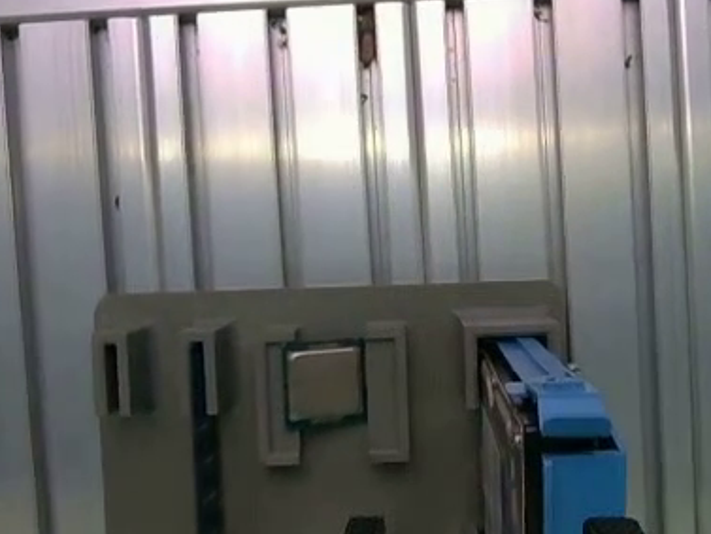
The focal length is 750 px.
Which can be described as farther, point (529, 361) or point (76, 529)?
point (76, 529)

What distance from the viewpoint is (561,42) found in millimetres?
328

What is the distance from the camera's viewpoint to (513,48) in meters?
0.33

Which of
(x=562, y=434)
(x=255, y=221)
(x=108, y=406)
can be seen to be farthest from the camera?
(x=255, y=221)

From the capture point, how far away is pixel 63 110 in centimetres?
35.0

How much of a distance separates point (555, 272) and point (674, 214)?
6.1 cm

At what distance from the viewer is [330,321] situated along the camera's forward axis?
1.091ft

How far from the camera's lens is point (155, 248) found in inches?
13.74

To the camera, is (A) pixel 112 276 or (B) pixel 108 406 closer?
(B) pixel 108 406

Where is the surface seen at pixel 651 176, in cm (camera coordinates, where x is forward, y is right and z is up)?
(32.7, 13.4, 4.1)

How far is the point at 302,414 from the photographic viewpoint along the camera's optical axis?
0.33 m

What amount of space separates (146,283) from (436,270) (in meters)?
0.13

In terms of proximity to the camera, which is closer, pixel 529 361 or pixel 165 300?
pixel 529 361

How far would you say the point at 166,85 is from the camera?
13.60 inches

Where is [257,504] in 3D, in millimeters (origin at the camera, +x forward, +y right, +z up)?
(339, -43, -105)

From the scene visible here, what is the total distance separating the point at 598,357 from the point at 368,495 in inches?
4.74

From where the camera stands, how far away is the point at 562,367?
0.752 feet

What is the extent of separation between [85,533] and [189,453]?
79 millimetres

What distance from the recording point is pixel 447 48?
0.33m

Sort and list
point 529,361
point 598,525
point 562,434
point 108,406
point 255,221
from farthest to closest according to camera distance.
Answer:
point 255,221, point 108,406, point 529,361, point 562,434, point 598,525

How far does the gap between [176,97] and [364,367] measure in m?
0.15

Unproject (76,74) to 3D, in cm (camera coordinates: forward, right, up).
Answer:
(34.9, -12.4, 8.6)

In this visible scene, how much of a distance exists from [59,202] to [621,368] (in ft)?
0.87
